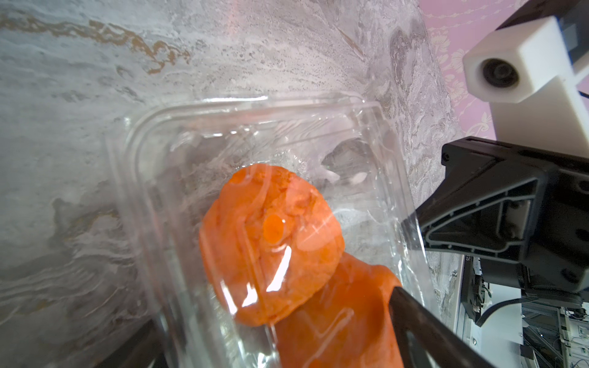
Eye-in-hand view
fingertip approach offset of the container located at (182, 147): 5.0 cm
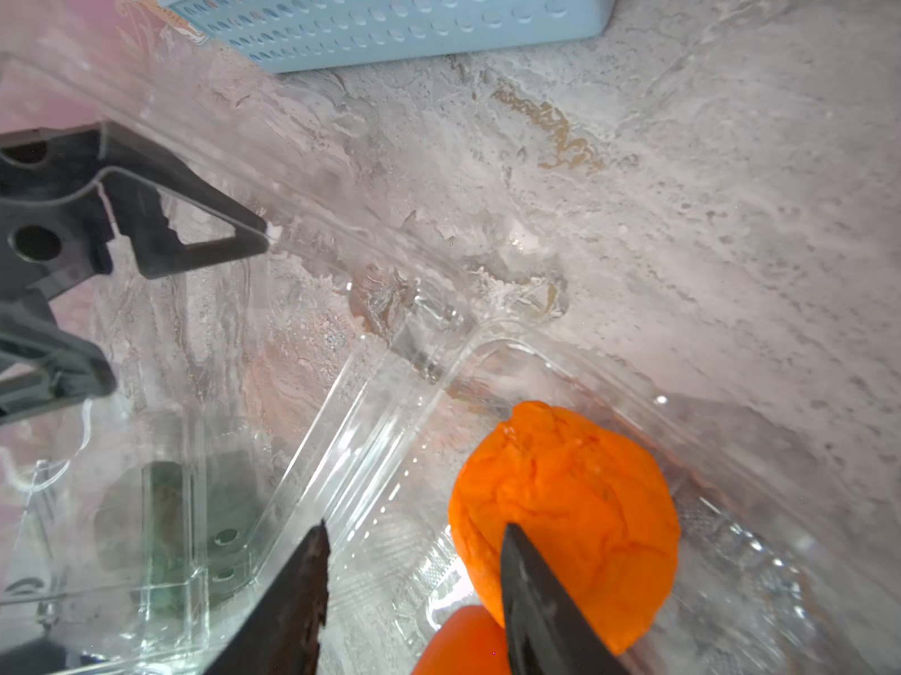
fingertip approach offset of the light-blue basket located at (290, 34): 22.7 cm
